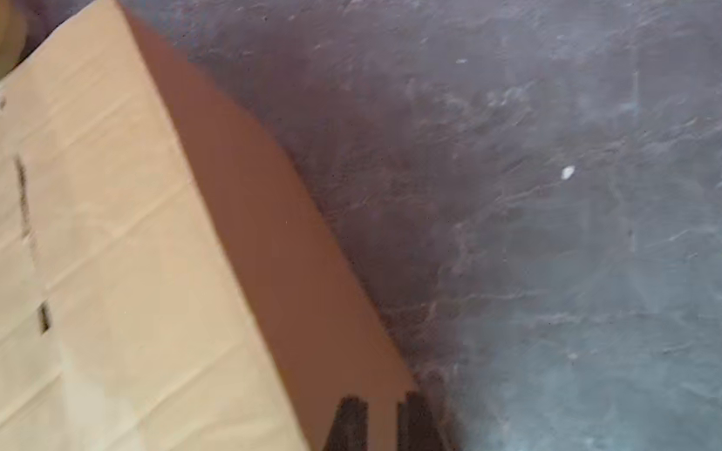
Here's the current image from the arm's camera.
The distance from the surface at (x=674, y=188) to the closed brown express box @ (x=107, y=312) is 277 millimeters.
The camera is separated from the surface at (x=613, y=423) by 303 millimeters.
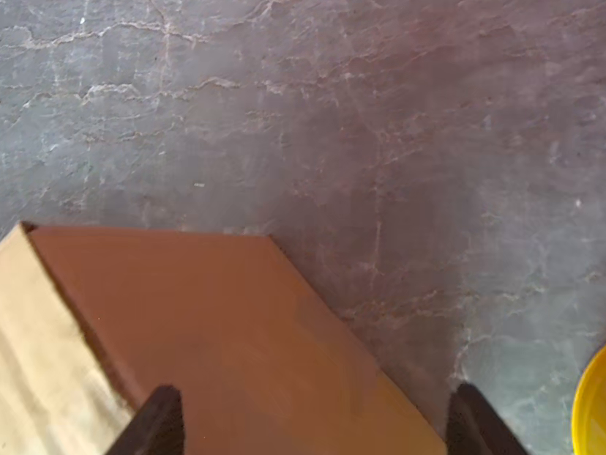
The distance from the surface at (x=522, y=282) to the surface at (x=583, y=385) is 45 millimeters.
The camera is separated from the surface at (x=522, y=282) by 238 millimeters.
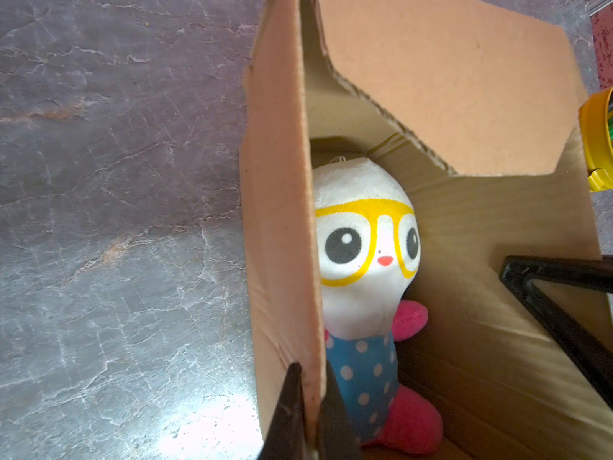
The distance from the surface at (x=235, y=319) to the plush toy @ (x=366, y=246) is 127 millimeters.
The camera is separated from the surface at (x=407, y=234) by 168 millimeters.
